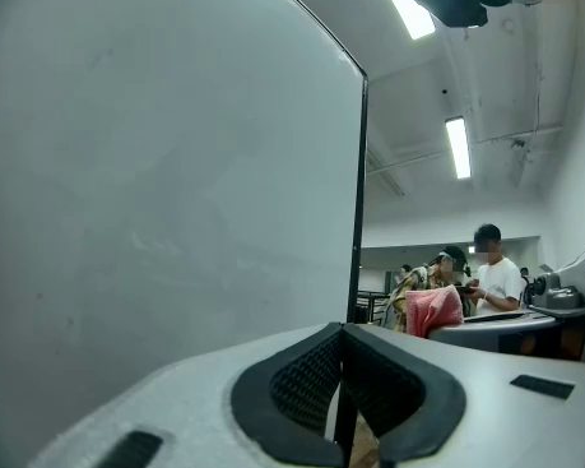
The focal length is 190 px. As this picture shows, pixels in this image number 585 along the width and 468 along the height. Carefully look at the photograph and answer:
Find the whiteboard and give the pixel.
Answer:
(147, 160)

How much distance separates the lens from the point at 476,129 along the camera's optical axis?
5.191ft

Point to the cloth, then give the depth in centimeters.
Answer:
(435,306), 12.4 centimeters

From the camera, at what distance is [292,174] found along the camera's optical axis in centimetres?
23.4

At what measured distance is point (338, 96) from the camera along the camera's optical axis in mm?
314

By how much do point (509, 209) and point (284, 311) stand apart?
427.7 cm

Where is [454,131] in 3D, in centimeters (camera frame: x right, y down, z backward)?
(165.8, -111.3, -142.7)

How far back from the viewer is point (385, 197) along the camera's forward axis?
161.32 inches

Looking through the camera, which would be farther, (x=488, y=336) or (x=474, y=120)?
(x=474, y=120)

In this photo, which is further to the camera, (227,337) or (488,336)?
(227,337)

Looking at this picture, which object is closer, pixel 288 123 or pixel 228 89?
pixel 228 89

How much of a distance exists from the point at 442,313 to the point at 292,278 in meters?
0.157

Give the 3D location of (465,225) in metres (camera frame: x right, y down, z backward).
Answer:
(3.207, -0.157, -2.685)

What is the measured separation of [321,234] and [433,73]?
2.539 m

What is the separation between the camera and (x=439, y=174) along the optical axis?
2850 mm

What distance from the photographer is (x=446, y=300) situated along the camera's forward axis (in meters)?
0.125

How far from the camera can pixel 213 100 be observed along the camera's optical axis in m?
0.175

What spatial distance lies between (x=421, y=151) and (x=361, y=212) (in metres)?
3.310

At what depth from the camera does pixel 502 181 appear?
2.196m
